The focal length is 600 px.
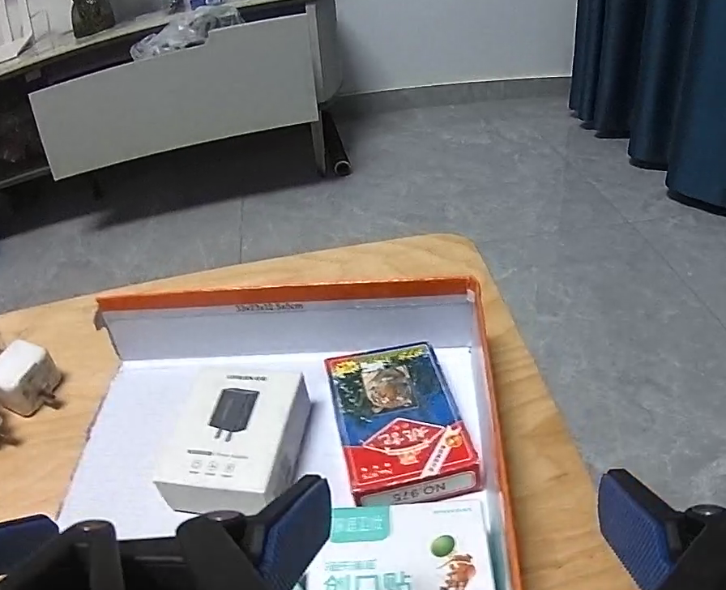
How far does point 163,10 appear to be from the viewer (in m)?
1.332

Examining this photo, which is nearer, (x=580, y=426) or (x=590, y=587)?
(x=590, y=587)

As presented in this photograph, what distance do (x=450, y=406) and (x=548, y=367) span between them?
2.022 feet

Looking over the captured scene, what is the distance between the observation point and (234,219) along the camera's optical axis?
1.293 metres

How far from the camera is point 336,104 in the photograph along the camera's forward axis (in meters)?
1.692

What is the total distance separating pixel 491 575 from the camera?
0.196 meters

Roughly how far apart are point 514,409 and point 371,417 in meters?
0.077

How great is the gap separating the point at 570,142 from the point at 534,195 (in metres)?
0.331

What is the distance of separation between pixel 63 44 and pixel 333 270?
117.5 cm

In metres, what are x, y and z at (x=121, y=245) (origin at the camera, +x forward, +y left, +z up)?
(1.271, 0.542, 0.116)

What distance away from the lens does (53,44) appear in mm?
1227

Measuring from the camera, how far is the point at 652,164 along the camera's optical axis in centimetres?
133.1

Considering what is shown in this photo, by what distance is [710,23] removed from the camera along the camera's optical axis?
960 millimetres

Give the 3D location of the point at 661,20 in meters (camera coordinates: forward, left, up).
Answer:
(1.117, -0.627, 0.623)

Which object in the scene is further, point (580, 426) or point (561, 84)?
point (561, 84)

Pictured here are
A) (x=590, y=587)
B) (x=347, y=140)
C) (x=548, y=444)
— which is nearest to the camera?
(x=590, y=587)

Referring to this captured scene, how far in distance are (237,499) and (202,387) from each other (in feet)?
0.223

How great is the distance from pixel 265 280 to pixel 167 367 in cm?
10.1

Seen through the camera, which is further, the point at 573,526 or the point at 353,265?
the point at 353,265

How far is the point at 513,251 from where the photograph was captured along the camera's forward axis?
43.11 inches

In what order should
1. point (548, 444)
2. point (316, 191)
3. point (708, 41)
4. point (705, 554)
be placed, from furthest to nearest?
point (316, 191) > point (708, 41) > point (548, 444) > point (705, 554)

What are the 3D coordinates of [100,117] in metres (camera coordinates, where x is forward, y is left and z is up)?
(1.118, 0.546, 0.362)

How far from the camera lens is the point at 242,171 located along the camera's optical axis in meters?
1.470
